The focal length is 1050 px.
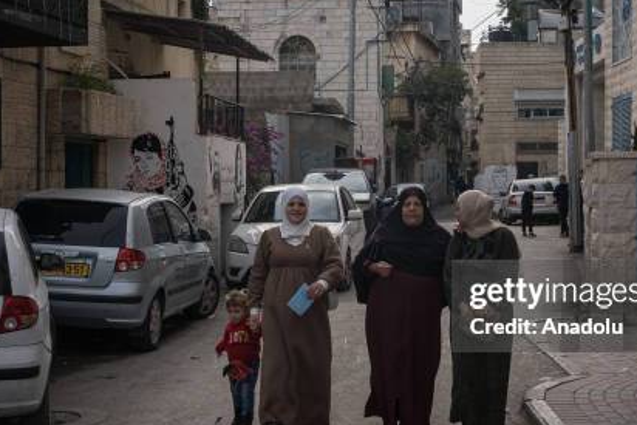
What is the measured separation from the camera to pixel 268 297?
7.37 metres

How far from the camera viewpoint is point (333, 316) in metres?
14.1

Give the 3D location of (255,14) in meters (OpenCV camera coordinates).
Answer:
(-2.70, -8.56, 45.36)

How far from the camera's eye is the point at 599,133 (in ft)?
90.9

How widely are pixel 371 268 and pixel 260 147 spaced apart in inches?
990

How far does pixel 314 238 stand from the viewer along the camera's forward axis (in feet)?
24.3

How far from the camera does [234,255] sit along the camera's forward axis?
15911 mm

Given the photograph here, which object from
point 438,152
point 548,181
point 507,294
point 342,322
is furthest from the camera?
point 438,152

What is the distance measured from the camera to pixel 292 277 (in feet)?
24.0

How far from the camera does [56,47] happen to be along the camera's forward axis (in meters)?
15.4

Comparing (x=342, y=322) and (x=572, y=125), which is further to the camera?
(x=572, y=125)

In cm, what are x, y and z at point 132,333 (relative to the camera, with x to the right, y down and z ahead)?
(-194, 126, 1104)

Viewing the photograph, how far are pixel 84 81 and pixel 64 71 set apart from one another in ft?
1.10

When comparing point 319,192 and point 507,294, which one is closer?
point 507,294

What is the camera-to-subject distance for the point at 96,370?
33.7 ft

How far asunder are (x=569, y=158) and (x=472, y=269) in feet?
39.1

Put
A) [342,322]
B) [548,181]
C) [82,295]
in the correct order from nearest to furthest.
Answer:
[82,295] < [342,322] < [548,181]

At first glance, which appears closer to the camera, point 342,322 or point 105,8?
point 342,322

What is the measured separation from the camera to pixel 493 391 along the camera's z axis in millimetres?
6967

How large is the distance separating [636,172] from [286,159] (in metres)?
23.8

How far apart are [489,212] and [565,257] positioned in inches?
590

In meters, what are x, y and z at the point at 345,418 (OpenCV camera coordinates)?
(0.21, 1.59, 8.13)

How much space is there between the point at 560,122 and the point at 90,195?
27256 mm
